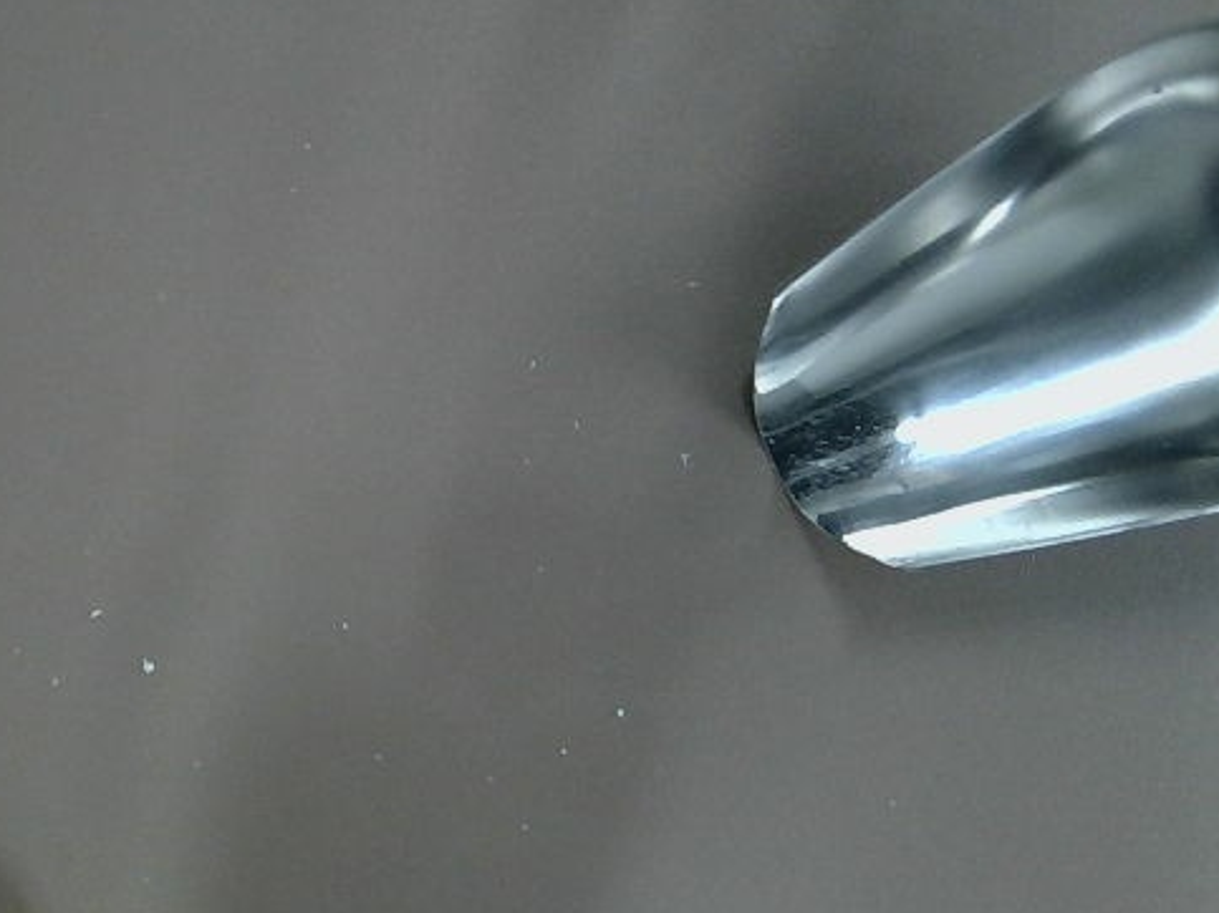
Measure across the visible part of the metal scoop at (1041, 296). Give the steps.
Actual size ≈ 9.4 cm
Endpoints: (1009, 123), (1086, 535)
Apparent size = √((1086 - 1009)² + (535 - 123)²) = 419 px
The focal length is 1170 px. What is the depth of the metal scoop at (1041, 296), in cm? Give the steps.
Distance from the camera = focal length × actual size / apparent size = 1170 × 9.4 / 419 = 26.2 cm
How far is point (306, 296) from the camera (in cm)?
30.0
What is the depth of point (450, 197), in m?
0.298
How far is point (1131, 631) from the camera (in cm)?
26.8
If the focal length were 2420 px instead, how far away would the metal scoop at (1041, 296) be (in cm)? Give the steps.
Distance from the camera = focal length × actual size / apparent size = 2420 × 9.4 / 419 = 54.3 cm
